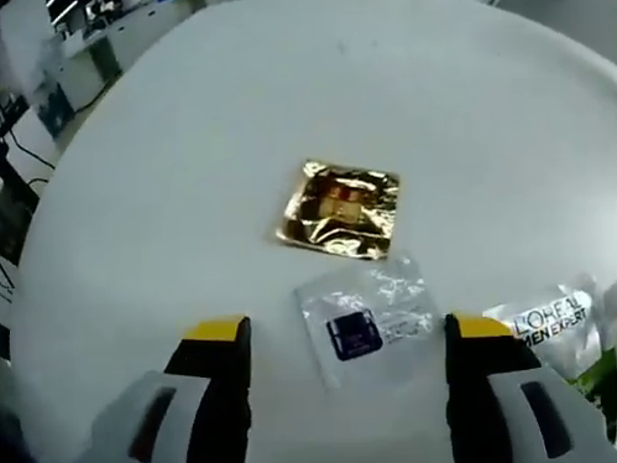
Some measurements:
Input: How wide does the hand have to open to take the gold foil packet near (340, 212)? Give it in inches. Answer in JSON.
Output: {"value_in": 2.5}
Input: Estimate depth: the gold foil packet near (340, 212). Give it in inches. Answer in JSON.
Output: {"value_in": 6.1}
